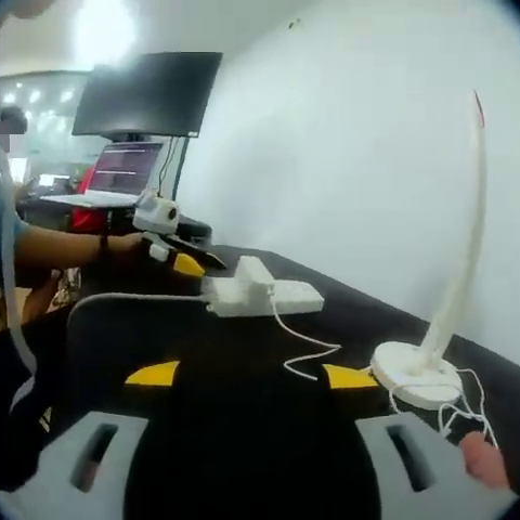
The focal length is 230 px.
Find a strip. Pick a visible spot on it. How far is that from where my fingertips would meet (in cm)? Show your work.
Where the fingertips would meet: pixel (270, 355), depth ≈ 12.8 cm
Strip: pixel (267, 293), depth ≈ 28.1 cm
Forward = object depth - fingertip depth = 28.1 - 12.8 = 15.3 cm
Right of the fingertips ≈ 0.8 cm
Down from the fingertips ≈ -1.7 cm
Distance = sqrt(forward^2 + right^2 + down^2) = sqrt(15.3^2 + 0.8^2 + (-1.7)^2) = 15.4 cm
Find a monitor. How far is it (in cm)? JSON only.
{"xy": [147, 98], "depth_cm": 61.3}
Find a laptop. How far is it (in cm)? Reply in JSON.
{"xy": [115, 179], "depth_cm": 71.9}
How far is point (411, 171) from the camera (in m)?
0.503
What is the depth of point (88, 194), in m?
0.731
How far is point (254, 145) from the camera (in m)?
1.188
